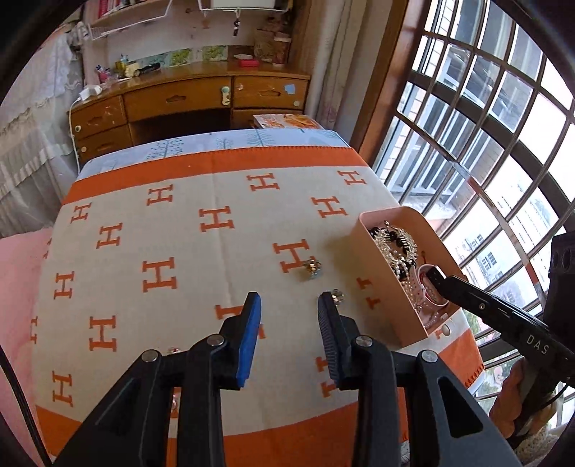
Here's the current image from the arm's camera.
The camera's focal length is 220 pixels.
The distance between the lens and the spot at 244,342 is 81 mm.
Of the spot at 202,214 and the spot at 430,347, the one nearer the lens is the spot at 430,347.
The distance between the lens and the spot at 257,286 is 248 mm.
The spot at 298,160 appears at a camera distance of 413 mm.
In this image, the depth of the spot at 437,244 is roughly 280 mm.
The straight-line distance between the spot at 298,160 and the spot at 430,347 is 391 mm.
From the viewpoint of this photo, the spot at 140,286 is 221 mm away.
